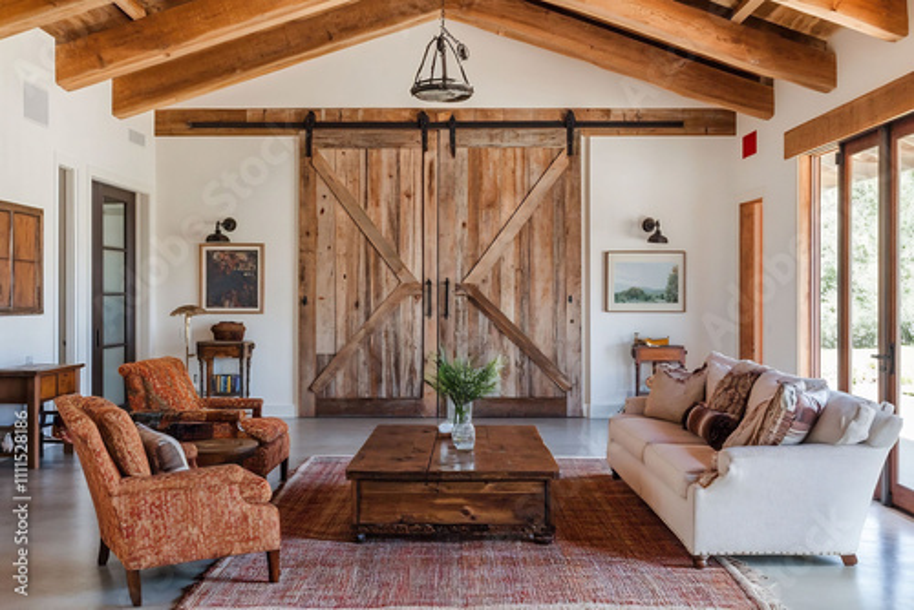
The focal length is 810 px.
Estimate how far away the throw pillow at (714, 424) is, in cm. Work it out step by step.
Opposite edges: (689, 408), (729, 436)
Physical size ≈ 27.5 cm
Size in pixels = √((729 − 689)² + (436 − 408)²) = 49 px
Distance from the camera = focal length × physical size / size in pixels = 810 × 27.5 / 49 = 454.6 cm
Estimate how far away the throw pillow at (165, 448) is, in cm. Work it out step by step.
Opposite edges: (139, 422), (157, 473)
Physical size ≈ 24.1 cm
Size in pixels = √((157 − 139)² + (473 − 422)²) = 54 px
Distance from the camera = focal length × physical size / size in pixels = 810 × 24.1 / 54 = 361.5 cm
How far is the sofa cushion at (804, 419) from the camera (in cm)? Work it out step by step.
Opposite edges: (826, 387), (780, 444)
Physical size ≈ 34.8 cm
Size in pixels = √((826 − 780)² + (444 − 387)²) = 73 px
Distance from the camera = focal length × physical size / size in pixels = 810 × 34.8 / 73 = 386.1 cm
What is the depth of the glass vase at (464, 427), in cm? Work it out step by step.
Opposite edges: (467, 403), (467, 451)
Physical size ≈ 27.7 cm
Size in pixels = 451 − 403 = 48 px
Distance from the camera = focal length × physical size / size in pixels = 810 × 27.7 / 48 = 467.4 cm
